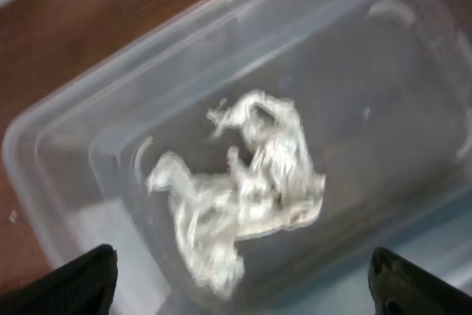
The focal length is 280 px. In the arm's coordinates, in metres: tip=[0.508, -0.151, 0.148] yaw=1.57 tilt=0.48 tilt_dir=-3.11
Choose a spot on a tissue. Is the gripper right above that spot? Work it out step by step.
Tissue: pixel (247, 192)
Where the gripper would land: (244, 211)
Offset right in the image: about 0.003 m
Offset up in the image: about 0.015 m
Image right, in the arm's axes = (cos(yaw), sin(yaw)) = (cos(1.57), sin(1.57)) = (0.001, 1.000)
Image up, in the arm's axes = (-sin(yaw), cos(yaw)) = (-1.000, 0.001)
Move = offset right * image right + offset up * image up = 0.003 * (0.001, 1.000) + 0.015 * (-1.000, 0.001) = (-0.015, 0.003) m
Goal = tip + move = (0.508, -0.151) + (-0.015, 0.003) = (0.493, -0.148) m
Distance to move = sqrt((-0.015)^2 + 0.003^2) = 0.015 m
Lined up (within 0.02 m)? 0.015 < 0.02, so yes
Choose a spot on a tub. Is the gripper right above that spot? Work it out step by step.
Tub: pixel (61, 149)
Where the gripper would land: (244, 211)
Offset right in the image: about -0.150 m
Offset up in the image: about 0.047 m
Image right, in the arm's axes = (cos(yaw), sin(yaw)) = (cos(1.57), sin(1.57)) = (0.001, 1.000)
Image up, in the arm's axes = (-sin(yaw), cos(yaw)) = (-1.000, 0.001)
Move = offset right * image right + offset up * image up = -0.150 * (0.001, 1.000) + 0.047 * (-1.000, 0.001) = (-0.047, -0.150) m
Goal = tip + move = (0.508, -0.151) + (-0.047, -0.150) = (0.461, -0.301) m
Distance to move = sqrt((-0.047)^2 + (-0.150)^2) = 0.157 m
Lined up (within 0.02 m)? 0.157 >= 0.02, so no
